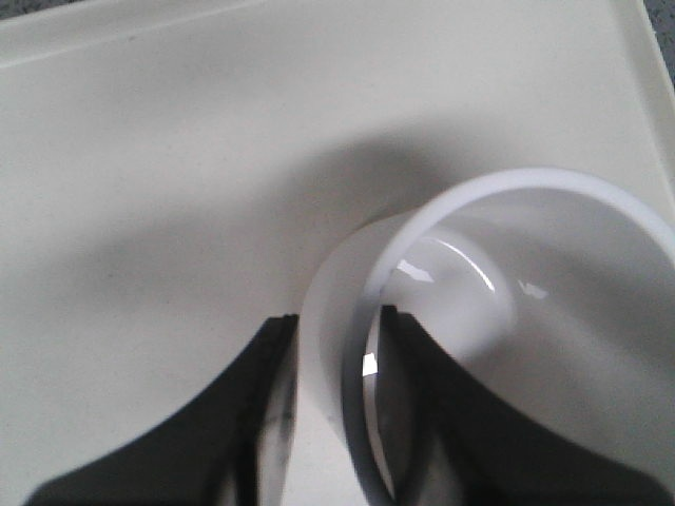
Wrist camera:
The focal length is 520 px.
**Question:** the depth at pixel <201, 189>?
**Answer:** 18 centimetres.

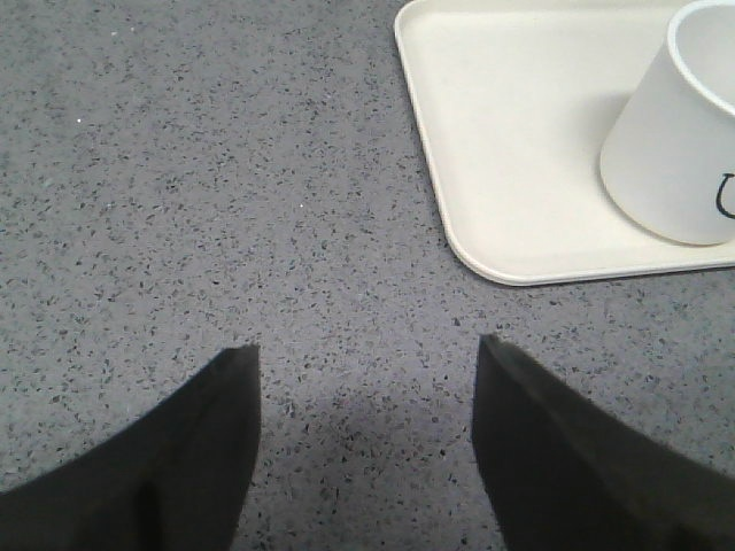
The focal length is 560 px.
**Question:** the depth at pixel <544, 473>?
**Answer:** 9 centimetres.

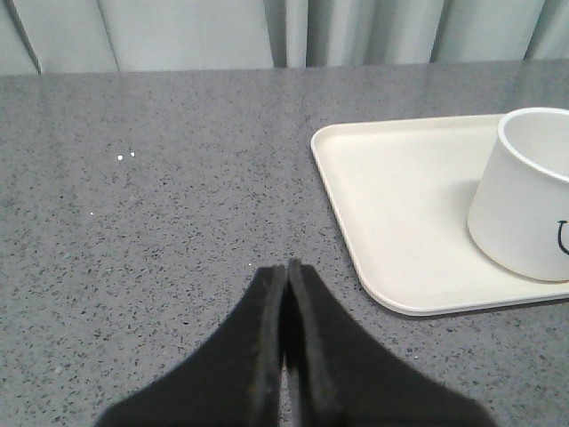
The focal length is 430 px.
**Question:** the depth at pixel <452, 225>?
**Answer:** 34 centimetres.

